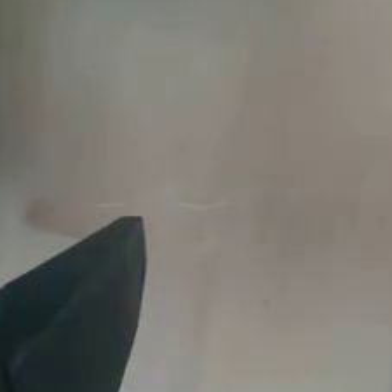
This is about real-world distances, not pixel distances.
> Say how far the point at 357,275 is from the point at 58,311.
Close to 8 centimeters.
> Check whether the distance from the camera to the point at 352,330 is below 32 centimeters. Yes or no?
Yes
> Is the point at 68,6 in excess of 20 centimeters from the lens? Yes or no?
No
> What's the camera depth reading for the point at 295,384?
The camera is 14 centimeters from the point at 295,384.
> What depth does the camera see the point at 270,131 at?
Estimated at 13 centimeters.
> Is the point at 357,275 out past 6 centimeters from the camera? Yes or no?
Yes
